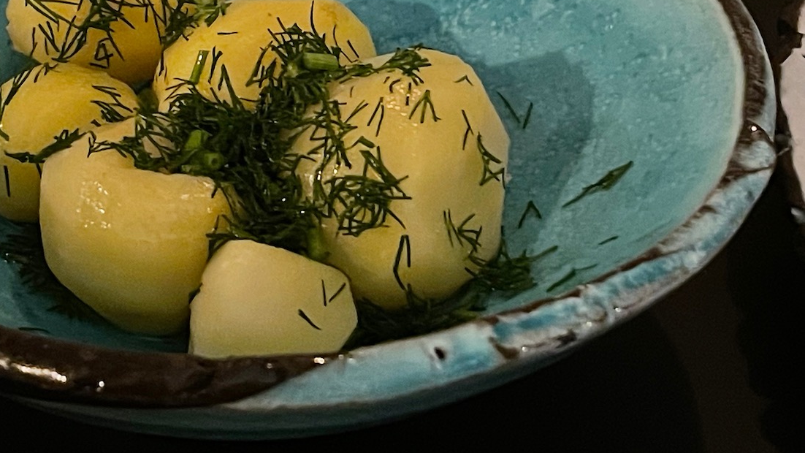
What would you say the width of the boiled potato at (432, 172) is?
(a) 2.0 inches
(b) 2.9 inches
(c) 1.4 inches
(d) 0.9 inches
(a)

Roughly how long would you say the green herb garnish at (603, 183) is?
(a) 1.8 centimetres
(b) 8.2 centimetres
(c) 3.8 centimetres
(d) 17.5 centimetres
(a)

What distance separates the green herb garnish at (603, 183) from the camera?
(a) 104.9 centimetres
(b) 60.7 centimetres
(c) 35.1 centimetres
(c)

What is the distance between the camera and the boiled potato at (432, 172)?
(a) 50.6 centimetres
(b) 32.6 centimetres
(b)

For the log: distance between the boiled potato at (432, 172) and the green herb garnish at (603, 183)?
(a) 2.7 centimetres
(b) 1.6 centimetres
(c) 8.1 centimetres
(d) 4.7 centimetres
(d)

